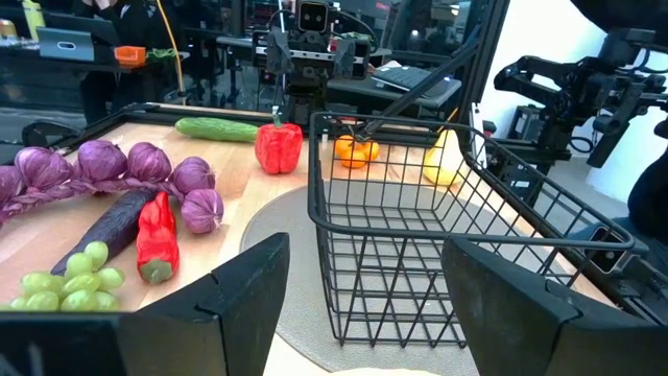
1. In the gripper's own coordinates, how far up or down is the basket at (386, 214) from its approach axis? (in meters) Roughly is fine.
down: 0.17
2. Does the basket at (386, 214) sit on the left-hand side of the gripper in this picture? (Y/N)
N
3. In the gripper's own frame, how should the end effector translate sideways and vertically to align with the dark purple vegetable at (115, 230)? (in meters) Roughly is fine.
left: 0.25, down: 0.11
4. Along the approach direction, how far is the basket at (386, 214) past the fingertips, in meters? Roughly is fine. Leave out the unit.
0.40
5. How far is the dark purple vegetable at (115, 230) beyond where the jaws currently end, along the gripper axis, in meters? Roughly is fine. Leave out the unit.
0.22
